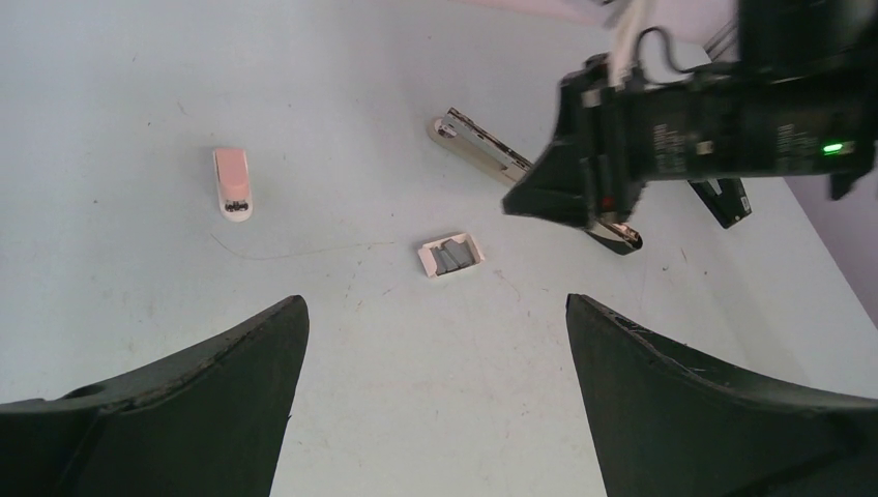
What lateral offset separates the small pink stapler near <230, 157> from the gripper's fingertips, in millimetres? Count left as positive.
181
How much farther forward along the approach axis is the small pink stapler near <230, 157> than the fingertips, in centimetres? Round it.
23
